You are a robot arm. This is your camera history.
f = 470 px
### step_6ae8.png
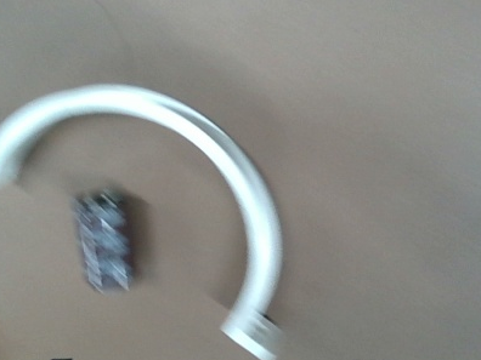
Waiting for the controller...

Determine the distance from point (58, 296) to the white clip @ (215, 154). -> About 14.9 cm.
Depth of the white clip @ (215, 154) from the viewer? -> About 21.7 cm.
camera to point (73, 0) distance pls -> About 22.9 cm.
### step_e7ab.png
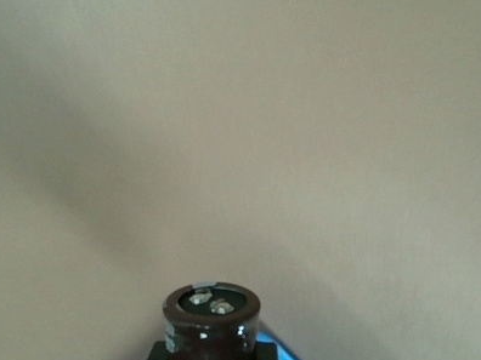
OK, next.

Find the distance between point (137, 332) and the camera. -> About 28.7 cm.
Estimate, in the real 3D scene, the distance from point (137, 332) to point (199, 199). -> About 9.3 cm.
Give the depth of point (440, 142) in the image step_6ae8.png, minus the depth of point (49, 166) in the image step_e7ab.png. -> -5.2 cm.
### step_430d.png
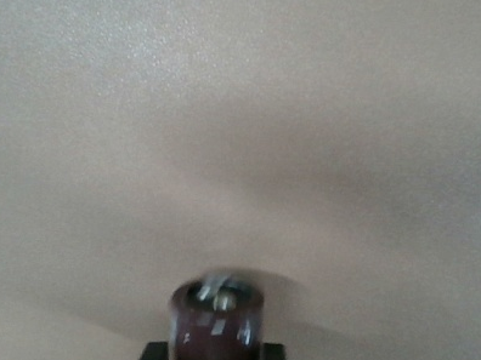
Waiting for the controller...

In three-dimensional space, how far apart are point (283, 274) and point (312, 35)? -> About 8.4 cm.
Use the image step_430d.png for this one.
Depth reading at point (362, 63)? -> About 15.7 cm.
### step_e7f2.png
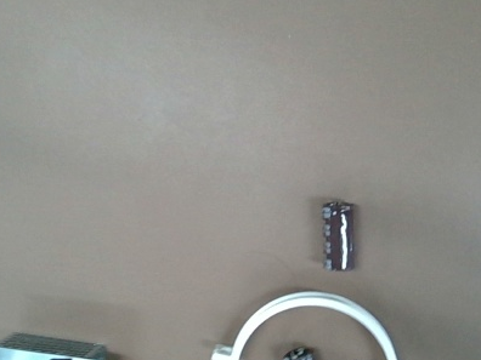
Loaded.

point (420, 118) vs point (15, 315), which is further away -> Point (15, 315).
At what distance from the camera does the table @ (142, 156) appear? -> About 47.8 cm.
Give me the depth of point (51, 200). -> About 49.5 cm.
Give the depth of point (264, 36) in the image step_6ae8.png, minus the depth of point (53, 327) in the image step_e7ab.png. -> -6.6 cm.
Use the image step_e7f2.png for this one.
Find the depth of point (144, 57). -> About 47.2 cm.
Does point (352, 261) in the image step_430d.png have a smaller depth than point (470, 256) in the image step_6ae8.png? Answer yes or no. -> Yes.
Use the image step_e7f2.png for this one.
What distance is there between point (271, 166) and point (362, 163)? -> About 8.6 cm.
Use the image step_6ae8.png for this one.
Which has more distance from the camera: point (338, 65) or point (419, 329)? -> Point (419, 329).
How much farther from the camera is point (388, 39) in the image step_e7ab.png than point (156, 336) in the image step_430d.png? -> 9.0 cm.
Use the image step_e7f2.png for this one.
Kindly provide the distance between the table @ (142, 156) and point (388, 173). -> About 24.1 cm.
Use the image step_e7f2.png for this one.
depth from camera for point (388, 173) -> About 44.4 cm.
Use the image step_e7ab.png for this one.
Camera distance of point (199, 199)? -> About 27.8 cm.
